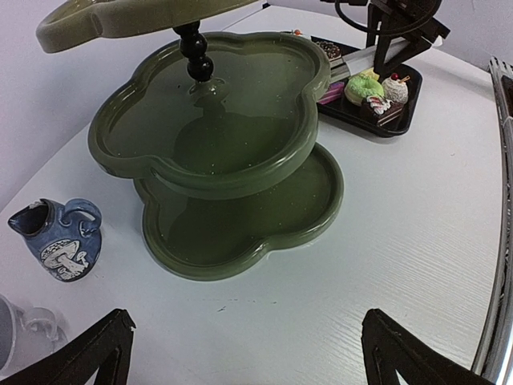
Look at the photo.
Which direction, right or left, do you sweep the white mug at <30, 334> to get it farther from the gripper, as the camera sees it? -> left
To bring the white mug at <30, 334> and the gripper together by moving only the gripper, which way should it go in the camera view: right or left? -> left
